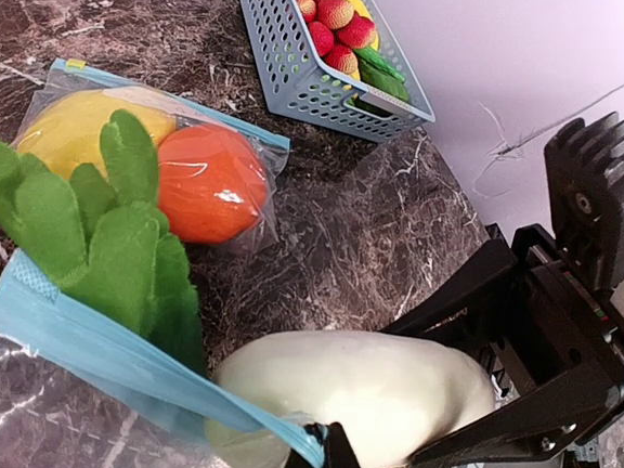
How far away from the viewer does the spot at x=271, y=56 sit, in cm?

34.4 cm

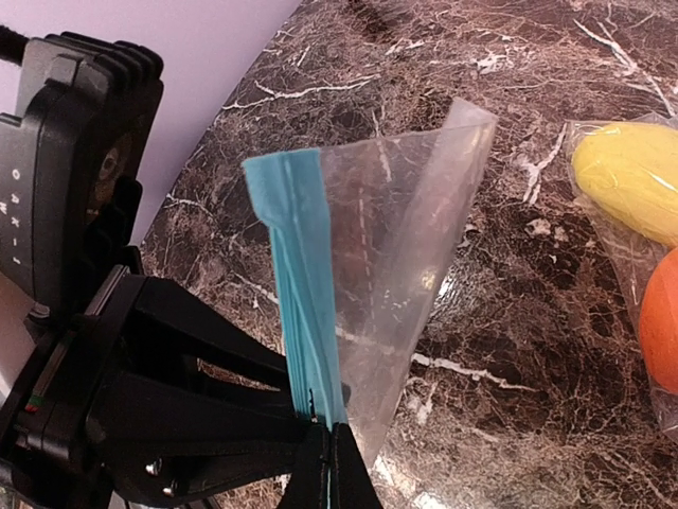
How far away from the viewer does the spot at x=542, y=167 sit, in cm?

21.0 cm

